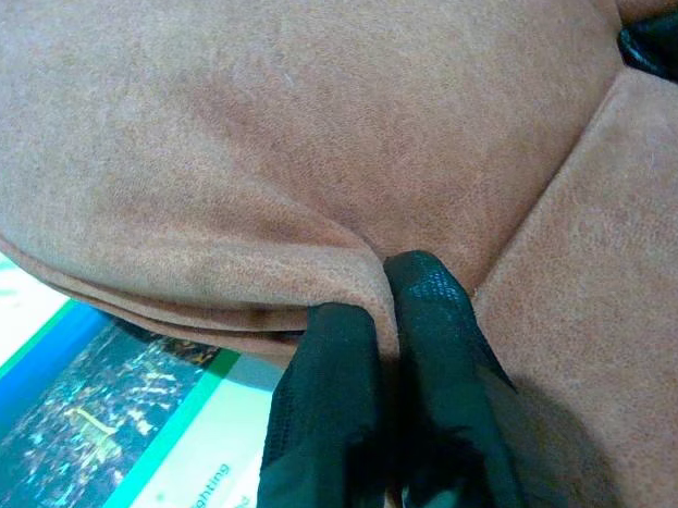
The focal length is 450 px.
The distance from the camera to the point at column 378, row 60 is 115 millimetres.
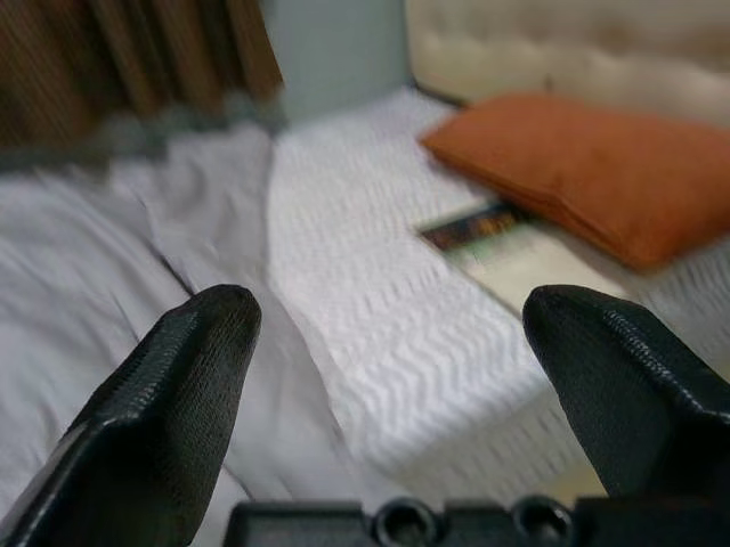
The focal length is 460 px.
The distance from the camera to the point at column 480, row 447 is 455 millimetres.
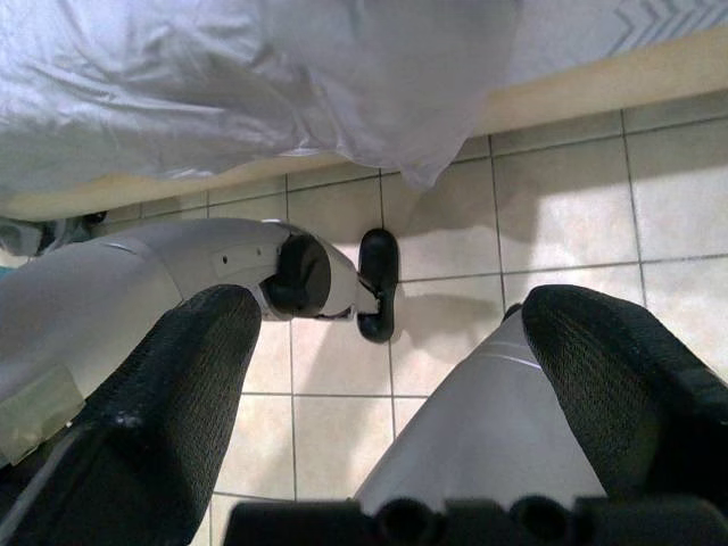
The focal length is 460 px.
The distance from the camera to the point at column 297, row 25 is 310 millimetres.
